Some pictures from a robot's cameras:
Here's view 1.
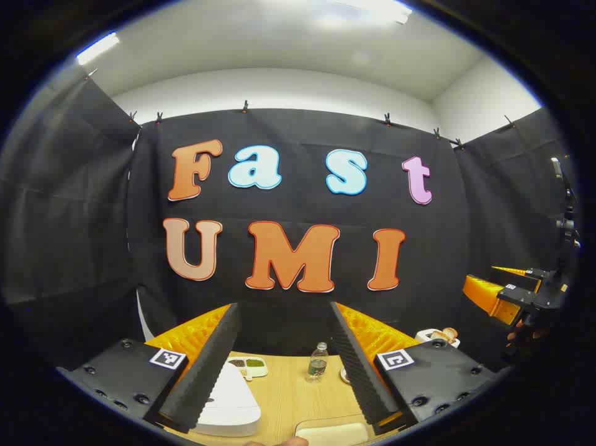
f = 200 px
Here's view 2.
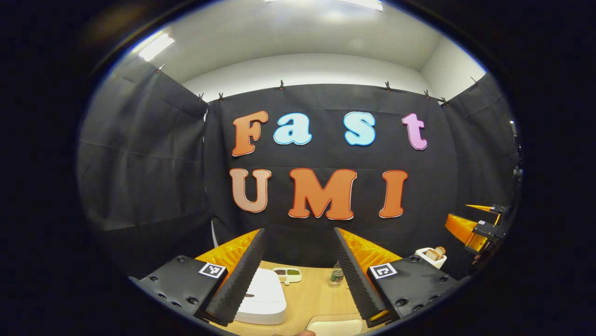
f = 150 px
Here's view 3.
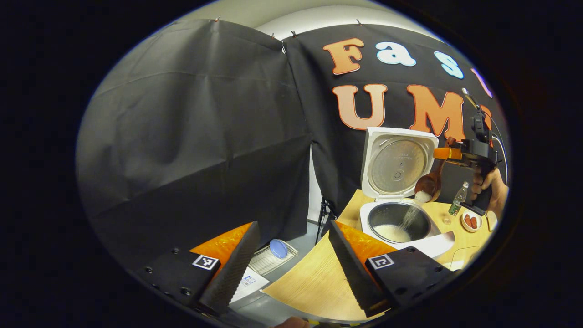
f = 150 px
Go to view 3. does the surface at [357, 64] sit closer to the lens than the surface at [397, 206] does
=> nope
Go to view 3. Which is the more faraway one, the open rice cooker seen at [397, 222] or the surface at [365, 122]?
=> surface at [365, 122]
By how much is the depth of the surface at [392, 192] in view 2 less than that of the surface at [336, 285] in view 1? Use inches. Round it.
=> 4
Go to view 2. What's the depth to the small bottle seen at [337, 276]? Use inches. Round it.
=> 19
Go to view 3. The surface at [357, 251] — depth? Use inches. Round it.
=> 3
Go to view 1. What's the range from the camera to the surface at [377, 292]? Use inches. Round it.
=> 27
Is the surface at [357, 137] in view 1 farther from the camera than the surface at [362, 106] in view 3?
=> yep
